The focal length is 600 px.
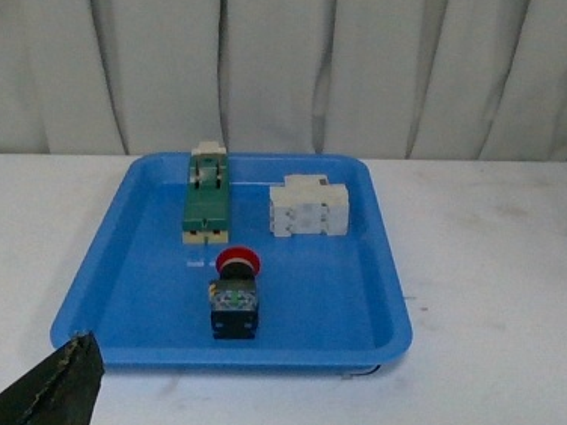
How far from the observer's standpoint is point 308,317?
48.4 centimetres

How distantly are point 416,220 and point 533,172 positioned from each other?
0.673 feet

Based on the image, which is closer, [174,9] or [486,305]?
[486,305]

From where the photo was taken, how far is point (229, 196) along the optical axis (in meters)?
0.601

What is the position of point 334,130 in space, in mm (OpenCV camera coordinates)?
(58, -94, 694)

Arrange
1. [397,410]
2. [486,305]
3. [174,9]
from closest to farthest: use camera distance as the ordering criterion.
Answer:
1. [397,410]
2. [486,305]
3. [174,9]

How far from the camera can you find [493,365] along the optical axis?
44.2 cm

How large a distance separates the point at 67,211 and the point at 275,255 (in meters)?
0.236

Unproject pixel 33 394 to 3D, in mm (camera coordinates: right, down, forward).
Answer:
(-34, 25, 81)

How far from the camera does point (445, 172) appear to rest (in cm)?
72.8

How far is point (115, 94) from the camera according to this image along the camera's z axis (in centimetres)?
68.3

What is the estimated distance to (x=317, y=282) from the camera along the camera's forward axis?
0.524 metres

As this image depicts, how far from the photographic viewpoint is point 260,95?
0.670 metres

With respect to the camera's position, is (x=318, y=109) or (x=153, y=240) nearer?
(x=153, y=240)

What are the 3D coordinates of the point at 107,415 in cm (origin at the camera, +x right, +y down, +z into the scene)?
(-11.6, 13.4, 39.6)

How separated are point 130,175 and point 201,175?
0.251 feet

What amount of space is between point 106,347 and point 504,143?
50.5 centimetres

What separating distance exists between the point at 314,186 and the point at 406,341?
214 mm

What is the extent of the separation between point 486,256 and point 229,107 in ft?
1.043

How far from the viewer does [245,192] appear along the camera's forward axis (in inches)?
26.32

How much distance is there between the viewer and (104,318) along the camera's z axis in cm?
47.7

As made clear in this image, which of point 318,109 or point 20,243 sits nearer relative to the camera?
point 20,243

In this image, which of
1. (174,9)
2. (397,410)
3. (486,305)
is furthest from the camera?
(174,9)
